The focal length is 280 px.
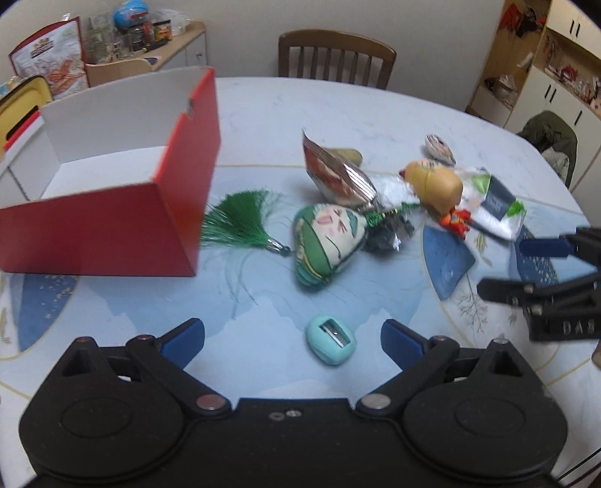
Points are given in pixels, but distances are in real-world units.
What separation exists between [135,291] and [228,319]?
3.58 inches

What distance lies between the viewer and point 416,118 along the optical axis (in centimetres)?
45.4

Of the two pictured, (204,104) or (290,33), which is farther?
(290,33)

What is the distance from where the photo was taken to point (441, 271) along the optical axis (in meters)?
0.259

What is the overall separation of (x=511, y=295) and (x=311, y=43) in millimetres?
1074

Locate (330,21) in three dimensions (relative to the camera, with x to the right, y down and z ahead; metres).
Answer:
(0.140, -0.941, 0.825)

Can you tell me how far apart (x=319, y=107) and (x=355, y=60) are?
0.735 metres

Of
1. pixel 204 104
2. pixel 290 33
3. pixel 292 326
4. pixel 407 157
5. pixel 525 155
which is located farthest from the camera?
pixel 290 33

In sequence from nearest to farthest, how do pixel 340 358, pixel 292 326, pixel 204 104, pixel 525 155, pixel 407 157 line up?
pixel 340 358 < pixel 292 326 < pixel 204 104 < pixel 407 157 < pixel 525 155

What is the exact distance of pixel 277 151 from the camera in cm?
34.3

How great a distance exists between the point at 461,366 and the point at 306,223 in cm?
17.3

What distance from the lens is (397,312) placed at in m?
0.230

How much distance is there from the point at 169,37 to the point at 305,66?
1.761 ft

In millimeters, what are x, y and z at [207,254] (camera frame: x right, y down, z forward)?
(-80, -2, 247)

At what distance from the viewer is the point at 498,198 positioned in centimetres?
27.9

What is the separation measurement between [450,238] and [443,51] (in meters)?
1.202

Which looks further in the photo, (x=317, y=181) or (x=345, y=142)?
(x=345, y=142)

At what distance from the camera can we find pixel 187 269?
0.733ft

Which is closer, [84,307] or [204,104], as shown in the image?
[84,307]

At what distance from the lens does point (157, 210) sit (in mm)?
160

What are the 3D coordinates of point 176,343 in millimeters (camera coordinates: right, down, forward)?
(-51, 37, 108)

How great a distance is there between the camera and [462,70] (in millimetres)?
957

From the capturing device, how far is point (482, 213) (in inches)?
11.46
